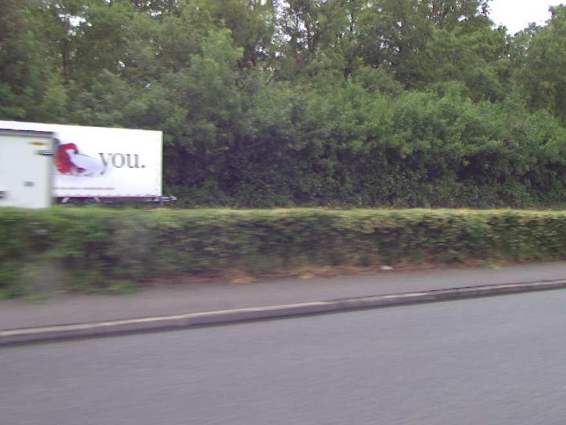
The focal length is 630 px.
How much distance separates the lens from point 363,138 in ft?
108

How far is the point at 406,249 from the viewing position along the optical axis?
11.5 m

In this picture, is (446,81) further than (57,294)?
Yes

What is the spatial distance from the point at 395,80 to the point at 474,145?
1056 centimetres

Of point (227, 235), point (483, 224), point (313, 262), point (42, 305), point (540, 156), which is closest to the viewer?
point (42, 305)

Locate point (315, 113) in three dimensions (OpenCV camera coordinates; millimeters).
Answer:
(1531, -4655, 31061)

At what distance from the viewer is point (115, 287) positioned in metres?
7.61

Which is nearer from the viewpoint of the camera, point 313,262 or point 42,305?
point 42,305

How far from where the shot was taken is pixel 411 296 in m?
9.05

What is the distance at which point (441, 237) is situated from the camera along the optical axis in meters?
11.9

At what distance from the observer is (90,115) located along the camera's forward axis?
25639 mm

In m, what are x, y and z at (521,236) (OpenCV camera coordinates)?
(4.84, 0.46, 13.41)

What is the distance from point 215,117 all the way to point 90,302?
21463 millimetres

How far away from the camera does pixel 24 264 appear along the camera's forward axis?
7.18 metres

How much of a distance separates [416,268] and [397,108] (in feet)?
83.5

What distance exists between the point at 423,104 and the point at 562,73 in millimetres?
21597

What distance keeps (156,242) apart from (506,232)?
7.69 m

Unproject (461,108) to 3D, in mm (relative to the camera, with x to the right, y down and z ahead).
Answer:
(10015, -5660, 36608)

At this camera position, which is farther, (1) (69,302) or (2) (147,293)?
(2) (147,293)

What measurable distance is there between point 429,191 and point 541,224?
24.3 metres

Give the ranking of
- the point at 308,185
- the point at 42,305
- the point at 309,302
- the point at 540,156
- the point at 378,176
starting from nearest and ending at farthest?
the point at 42,305 → the point at 309,302 → the point at 308,185 → the point at 378,176 → the point at 540,156

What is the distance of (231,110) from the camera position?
1094 inches

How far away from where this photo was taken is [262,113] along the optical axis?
28309 mm
